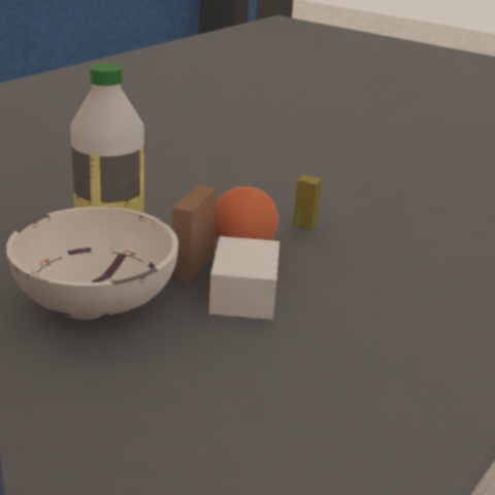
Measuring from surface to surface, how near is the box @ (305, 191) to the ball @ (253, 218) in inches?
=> 2 inches
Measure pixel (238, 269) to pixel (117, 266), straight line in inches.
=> 5 inches
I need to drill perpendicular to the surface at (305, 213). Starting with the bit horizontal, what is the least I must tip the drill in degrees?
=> 0°
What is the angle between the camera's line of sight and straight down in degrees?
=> 62°
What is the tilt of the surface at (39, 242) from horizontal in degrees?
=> 69°
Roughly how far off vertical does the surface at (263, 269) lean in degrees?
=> 90°
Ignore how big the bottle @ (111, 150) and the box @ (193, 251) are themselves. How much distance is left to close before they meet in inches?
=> 2 inches
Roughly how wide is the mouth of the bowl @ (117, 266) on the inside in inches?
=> 5 inches
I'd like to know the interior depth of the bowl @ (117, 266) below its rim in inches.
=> 2 inches
